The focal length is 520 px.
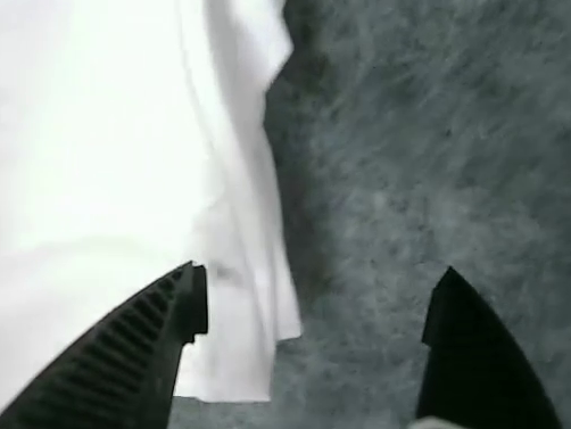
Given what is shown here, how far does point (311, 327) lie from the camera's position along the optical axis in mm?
164

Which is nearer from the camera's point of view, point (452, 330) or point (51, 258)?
point (452, 330)

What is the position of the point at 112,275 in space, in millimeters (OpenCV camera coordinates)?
(-54, 19, 157)

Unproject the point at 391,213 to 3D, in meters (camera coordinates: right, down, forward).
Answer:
(0.030, 0.000, 0.150)

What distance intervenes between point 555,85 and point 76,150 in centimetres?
12.9

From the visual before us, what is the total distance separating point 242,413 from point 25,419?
10.9cm

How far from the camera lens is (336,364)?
0.170 metres

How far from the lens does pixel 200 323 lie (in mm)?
122

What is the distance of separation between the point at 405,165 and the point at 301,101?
34 mm

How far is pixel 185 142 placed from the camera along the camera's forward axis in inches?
5.46

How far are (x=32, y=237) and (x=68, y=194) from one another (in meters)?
0.020

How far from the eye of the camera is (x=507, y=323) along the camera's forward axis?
0.164m

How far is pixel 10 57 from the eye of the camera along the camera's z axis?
5.24 inches

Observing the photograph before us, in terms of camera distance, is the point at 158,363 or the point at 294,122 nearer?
the point at 158,363

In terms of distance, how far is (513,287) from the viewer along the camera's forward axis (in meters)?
0.160

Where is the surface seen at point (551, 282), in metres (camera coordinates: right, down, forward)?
(0.078, 0.020, 0.159)

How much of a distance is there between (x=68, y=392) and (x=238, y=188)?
58 mm

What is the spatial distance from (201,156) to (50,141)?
0.044 m

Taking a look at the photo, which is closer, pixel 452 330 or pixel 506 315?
pixel 452 330

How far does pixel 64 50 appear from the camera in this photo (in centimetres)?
13.3

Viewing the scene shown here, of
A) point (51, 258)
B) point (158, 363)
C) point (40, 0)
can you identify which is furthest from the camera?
point (51, 258)

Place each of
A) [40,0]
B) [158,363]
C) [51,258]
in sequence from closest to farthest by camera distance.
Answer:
[158,363]
[40,0]
[51,258]

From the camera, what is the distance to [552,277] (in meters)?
0.158
